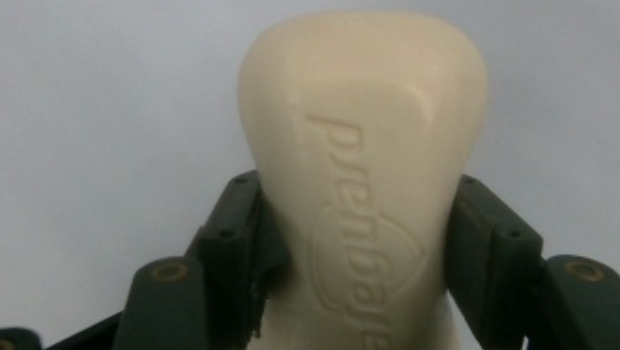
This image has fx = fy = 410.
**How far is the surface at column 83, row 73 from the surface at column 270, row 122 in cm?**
11.0 cm

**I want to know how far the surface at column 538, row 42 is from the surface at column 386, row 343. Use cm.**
12.5 cm

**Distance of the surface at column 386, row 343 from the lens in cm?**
8.1 cm

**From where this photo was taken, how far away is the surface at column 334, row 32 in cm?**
8.1 cm

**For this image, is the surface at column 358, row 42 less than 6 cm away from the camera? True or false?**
false

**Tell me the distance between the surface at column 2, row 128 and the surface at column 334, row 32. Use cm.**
14.3 cm

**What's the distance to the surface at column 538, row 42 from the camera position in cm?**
14.6 cm

